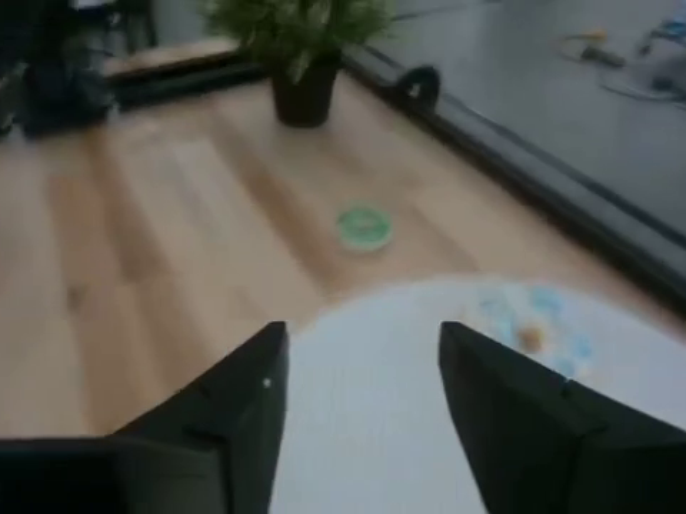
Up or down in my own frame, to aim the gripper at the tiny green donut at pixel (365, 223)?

Go down.

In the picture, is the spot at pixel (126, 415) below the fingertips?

Yes.

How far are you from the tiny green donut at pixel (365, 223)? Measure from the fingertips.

Close to 30.9 centimeters.

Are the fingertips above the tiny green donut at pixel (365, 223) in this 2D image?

No.

